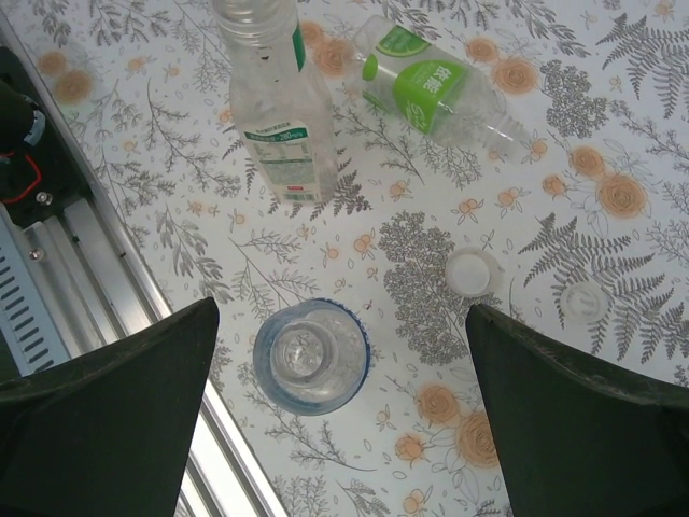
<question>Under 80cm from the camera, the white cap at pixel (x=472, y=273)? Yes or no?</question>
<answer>yes</answer>
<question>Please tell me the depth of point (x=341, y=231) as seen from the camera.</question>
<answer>36.7cm</answer>
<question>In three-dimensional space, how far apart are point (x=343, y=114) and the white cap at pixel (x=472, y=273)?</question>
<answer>18.8cm</answer>
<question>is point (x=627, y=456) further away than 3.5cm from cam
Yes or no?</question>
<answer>yes</answer>
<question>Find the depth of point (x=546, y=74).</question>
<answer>40.0cm</answer>
